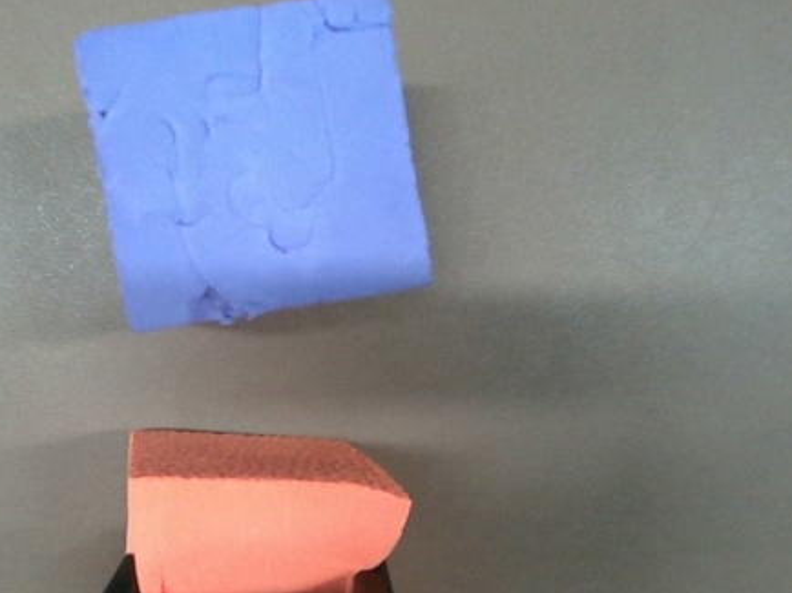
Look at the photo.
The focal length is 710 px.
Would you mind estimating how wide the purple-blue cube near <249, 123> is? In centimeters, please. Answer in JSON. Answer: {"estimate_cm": 5.9}
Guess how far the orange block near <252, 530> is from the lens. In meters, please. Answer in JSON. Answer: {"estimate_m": 0.143}
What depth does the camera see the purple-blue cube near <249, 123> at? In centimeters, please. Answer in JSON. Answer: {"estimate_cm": 13.6}
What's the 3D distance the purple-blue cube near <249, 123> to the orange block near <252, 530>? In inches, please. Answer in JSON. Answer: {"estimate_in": 3.2}
